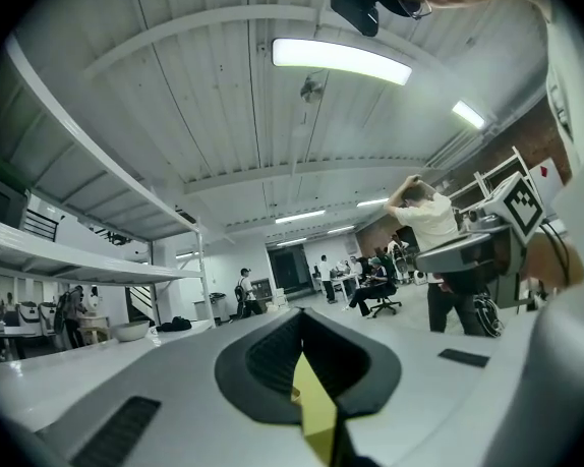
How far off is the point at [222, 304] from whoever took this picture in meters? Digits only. 4.23
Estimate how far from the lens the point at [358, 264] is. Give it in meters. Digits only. 4.80
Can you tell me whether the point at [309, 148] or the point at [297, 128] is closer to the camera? point at [297, 128]
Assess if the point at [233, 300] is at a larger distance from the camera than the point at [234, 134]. yes
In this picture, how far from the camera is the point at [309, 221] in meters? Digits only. 4.90
